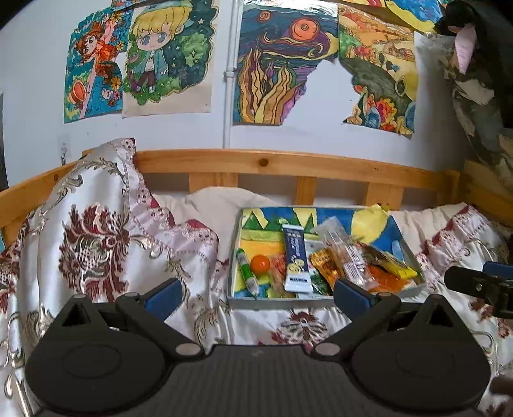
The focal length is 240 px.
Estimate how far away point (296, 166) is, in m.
0.537
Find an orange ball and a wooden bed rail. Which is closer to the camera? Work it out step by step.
Orange ball: pixel (260, 264), depth ≈ 38.6 cm
Wooden bed rail: pixel (207, 167), depth ≈ 53.5 cm
Compare the depths: 38.6 < 53.5
Answer: orange ball
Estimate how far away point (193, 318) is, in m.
0.294
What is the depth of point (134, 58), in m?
0.465
